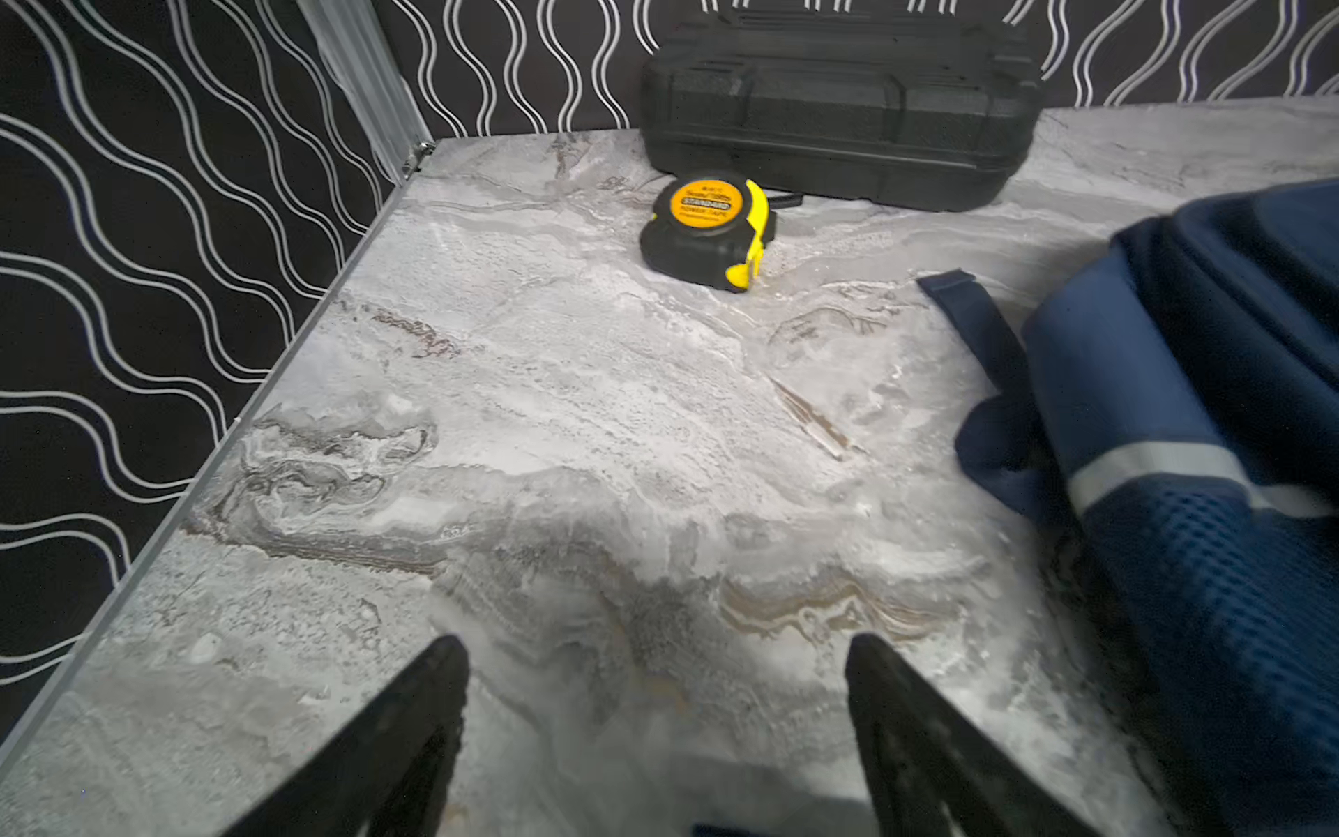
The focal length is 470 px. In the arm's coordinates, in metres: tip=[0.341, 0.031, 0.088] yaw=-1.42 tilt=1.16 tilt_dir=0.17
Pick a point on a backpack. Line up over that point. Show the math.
Backpack: pixel (1196, 406)
Spot straight below the gripper: (677, 727)
Gap right in the image: about 0.183 m
Gap up in the image: about 0.079 m
Image right, in the arm's axes = (cos(yaw), sin(yaw)) = (cos(-1.42), sin(-1.42)) = (0.150, -0.989)
Image up, in the arm's axes = (-sin(yaw), cos(yaw)) = (0.989, 0.150)
Move = gap right * image right + gap up * image up = 0.183 * (0.150, -0.989) + 0.079 * (0.989, 0.150) = (0.106, -0.169) m
Target = tip + move = (0.341, 0.031) + (0.106, -0.169) = (0.447, -0.138) m
Length of the move = sqrt(0.106^2 + (-0.169)^2) = 0.199 m
Lined up already (within 0.02 m)? 0.199 >= 0.02, so no
